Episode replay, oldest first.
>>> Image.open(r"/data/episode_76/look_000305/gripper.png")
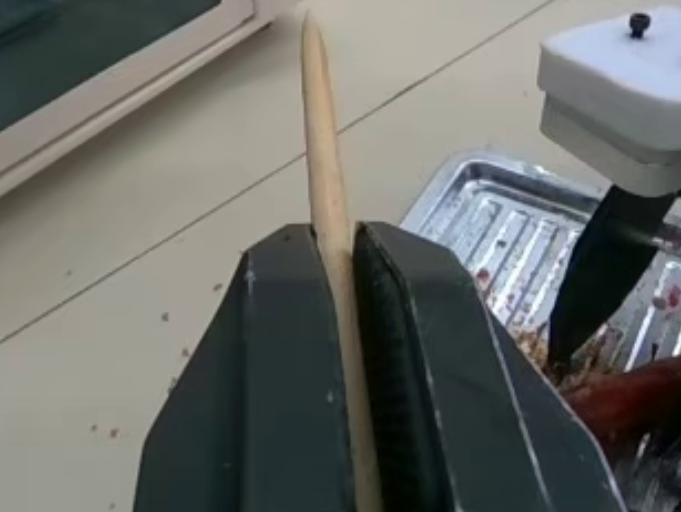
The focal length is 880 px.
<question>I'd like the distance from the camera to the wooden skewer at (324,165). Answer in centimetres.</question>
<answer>Around 12.0 cm.</answer>
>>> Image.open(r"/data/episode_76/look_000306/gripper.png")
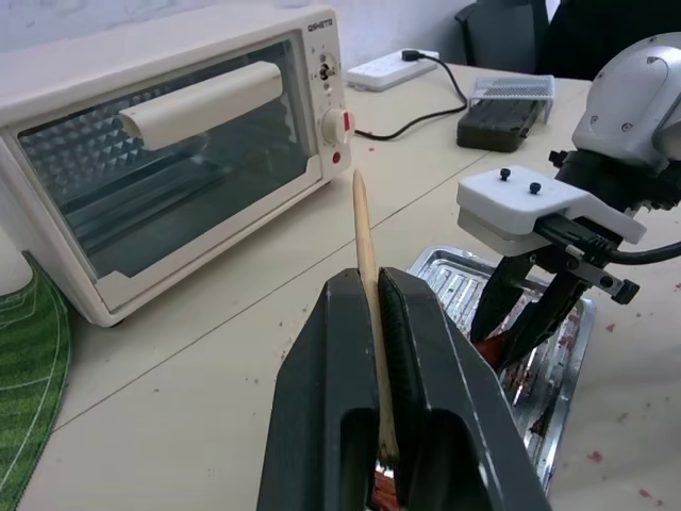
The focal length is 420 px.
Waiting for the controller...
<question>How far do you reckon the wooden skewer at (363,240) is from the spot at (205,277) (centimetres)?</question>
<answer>Somewhere around 29.9 cm.</answer>
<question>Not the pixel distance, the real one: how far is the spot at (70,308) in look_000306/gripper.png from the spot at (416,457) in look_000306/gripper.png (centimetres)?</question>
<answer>Looks like 39.1 cm.</answer>
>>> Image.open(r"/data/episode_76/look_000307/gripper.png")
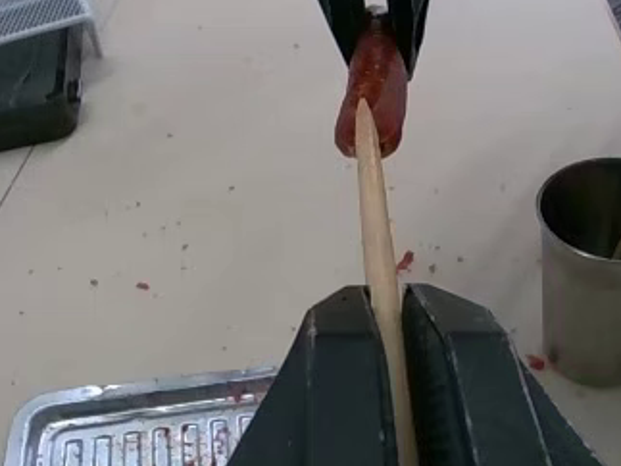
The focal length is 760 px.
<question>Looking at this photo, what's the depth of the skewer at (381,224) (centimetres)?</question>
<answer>The camera is 11.9 cm from the skewer at (381,224).</answer>
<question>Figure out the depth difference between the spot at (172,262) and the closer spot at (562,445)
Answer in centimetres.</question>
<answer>35.7 cm behind.</answer>
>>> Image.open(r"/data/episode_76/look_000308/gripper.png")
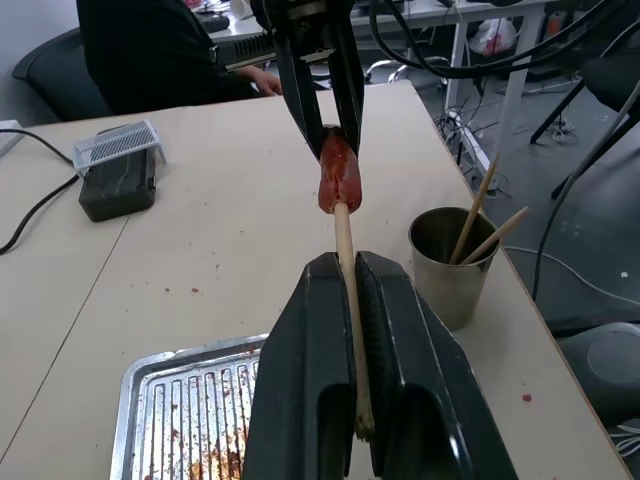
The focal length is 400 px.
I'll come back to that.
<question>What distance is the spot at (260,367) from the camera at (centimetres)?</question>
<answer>About 6.5 cm.</answer>
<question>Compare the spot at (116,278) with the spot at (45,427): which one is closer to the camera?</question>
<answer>Pretty sure it's the spot at (45,427).</answer>
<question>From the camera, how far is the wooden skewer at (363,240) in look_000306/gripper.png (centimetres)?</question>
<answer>I'd estimate 12.3 cm.</answer>
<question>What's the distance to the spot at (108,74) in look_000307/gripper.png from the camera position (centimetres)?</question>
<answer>About 60.8 cm from the camera.</answer>
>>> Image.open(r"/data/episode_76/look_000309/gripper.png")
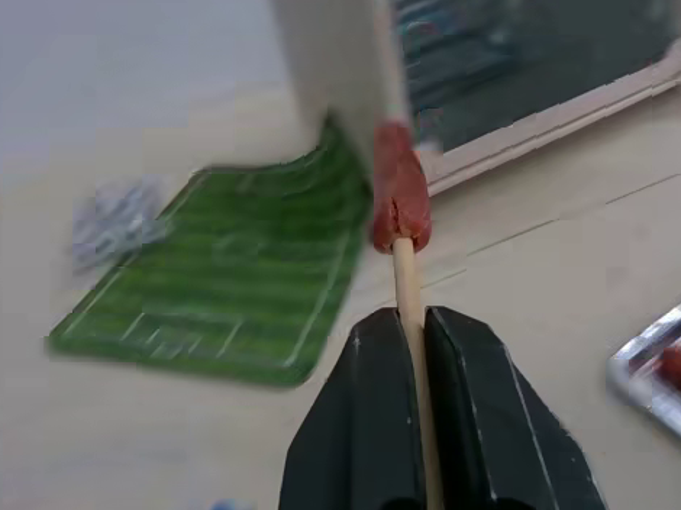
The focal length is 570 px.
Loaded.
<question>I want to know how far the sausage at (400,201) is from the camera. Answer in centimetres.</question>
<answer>Looks like 13.2 cm.</answer>
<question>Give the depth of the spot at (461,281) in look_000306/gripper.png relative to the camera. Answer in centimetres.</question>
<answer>Close to 34.8 cm.</answer>
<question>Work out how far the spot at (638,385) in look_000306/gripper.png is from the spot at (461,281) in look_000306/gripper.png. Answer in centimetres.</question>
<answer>Somewhere around 13.8 cm.</answer>
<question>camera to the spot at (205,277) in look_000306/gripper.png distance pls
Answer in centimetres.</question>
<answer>It's 39.0 cm away.</answer>
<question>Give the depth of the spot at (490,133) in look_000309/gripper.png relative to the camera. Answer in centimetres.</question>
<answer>The spot at (490,133) in look_000309/gripper.png sits about 38.1 cm away.</answer>
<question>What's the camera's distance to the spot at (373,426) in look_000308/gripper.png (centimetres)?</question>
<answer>Roughly 6.7 cm from the viewpoint.</answer>
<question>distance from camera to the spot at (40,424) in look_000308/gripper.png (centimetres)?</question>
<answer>Roughly 29.2 cm.</answer>
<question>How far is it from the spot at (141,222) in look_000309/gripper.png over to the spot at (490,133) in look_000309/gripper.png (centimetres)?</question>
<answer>Around 28.4 cm, point to point.</answer>
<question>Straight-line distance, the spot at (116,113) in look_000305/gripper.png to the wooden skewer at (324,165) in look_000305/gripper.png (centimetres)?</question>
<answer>Around 29.3 cm, point to point.</answer>
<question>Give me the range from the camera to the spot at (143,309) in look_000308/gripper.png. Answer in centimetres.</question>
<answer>37.1 cm, roughly.</answer>
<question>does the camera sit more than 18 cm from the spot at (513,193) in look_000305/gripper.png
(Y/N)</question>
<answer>Y.</answer>
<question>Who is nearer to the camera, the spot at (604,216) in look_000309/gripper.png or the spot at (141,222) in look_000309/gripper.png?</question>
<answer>The spot at (604,216) in look_000309/gripper.png, by the look of it.</answer>
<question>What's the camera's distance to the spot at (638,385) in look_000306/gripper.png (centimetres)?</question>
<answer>Around 25.7 cm.</answer>
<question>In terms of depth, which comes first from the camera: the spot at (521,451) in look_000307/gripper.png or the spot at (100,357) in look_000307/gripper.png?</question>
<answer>The spot at (521,451) in look_000307/gripper.png is closer to the camera.</answer>
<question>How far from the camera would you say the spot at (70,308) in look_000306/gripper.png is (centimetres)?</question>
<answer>Depth: 36.4 cm.</answer>
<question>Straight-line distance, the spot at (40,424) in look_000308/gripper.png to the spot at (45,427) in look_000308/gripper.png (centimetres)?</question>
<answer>Somewhere around 0.7 cm.</answer>
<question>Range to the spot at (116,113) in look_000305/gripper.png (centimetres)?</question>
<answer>Close to 39.0 cm.</answer>
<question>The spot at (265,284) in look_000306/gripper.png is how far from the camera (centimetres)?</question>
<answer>Maybe 37.6 cm.</answer>
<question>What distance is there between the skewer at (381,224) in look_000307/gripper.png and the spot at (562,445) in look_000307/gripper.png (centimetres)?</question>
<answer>Close to 5.8 cm.</answer>
